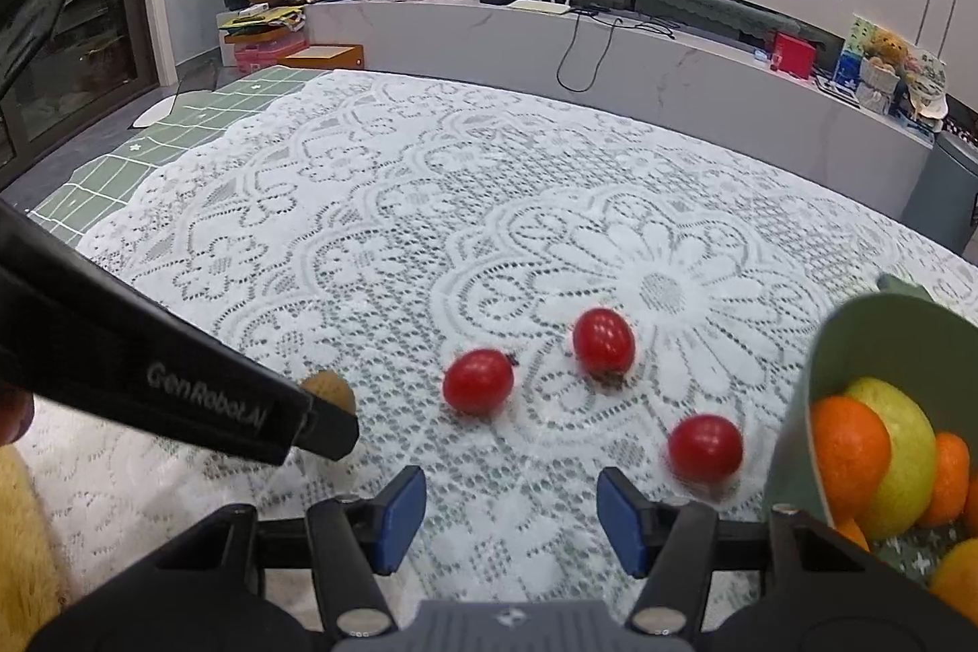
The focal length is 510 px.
Tell me if the tomato at 477,382 would slide into a 1.5 cm opening without touching the sides. True or false?

False.

The tomato at 477,382 is how far from the camera? No need to be exact.

~21 cm.

What's the camera depth reading for the green pear? No need to be exact.

~15 cm.

